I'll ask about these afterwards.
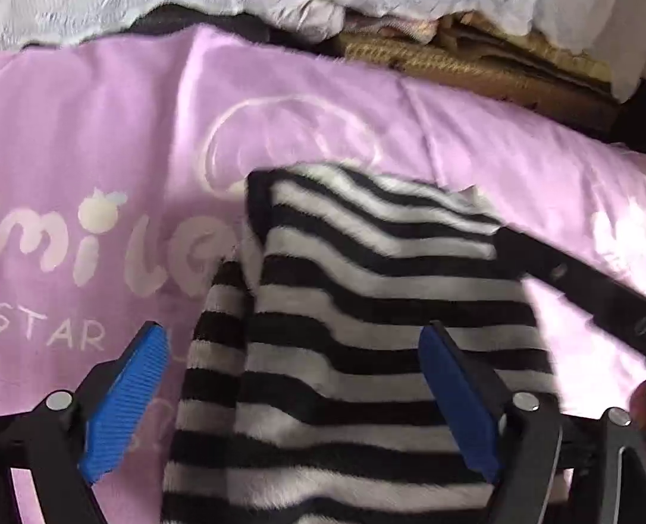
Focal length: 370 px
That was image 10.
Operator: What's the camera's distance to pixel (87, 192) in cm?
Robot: 24.5 cm
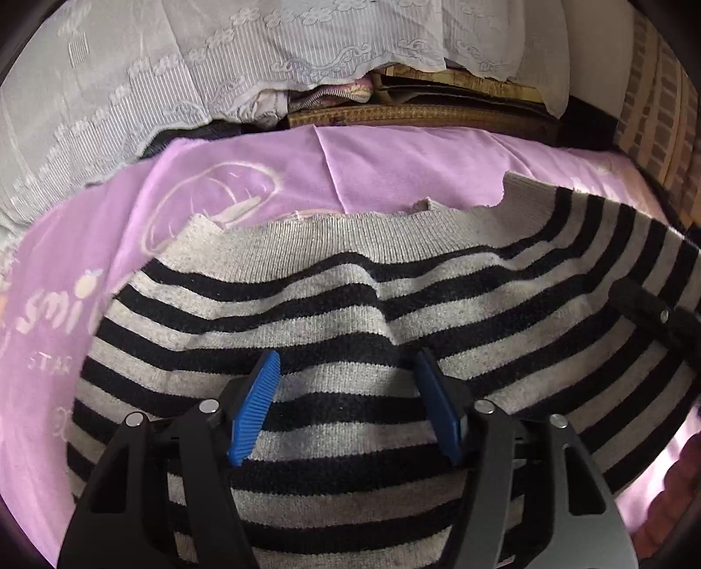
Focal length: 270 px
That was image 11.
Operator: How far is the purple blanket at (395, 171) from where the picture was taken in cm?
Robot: 26.4 cm
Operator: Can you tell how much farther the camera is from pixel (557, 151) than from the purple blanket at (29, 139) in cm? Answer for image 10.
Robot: 14.0 cm
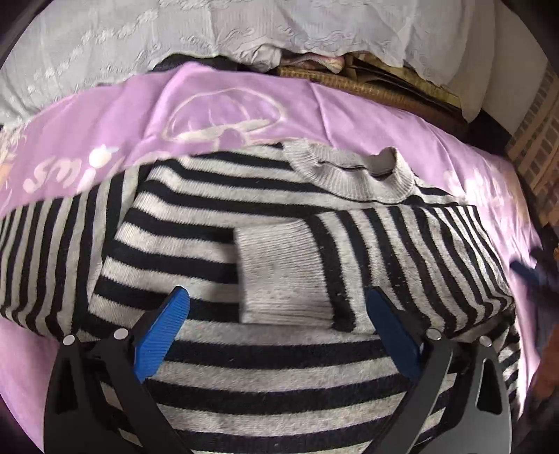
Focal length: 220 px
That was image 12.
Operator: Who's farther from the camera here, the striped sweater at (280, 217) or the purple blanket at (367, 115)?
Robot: the purple blanket
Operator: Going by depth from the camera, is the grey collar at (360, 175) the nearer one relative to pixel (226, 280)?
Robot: no
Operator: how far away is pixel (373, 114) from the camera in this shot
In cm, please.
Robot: 28.4 cm
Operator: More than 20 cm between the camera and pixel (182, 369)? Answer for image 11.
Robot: no
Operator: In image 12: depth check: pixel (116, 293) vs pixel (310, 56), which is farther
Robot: pixel (310, 56)
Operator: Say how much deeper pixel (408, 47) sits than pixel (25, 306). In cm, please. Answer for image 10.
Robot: 33.1 cm
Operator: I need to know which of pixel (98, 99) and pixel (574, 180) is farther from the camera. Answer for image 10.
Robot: pixel (574, 180)
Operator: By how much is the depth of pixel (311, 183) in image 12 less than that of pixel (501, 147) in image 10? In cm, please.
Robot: 17.0 cm
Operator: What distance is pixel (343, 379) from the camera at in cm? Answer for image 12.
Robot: 10.3 cm
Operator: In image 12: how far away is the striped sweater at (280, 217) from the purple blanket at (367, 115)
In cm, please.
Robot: 24.1 cm
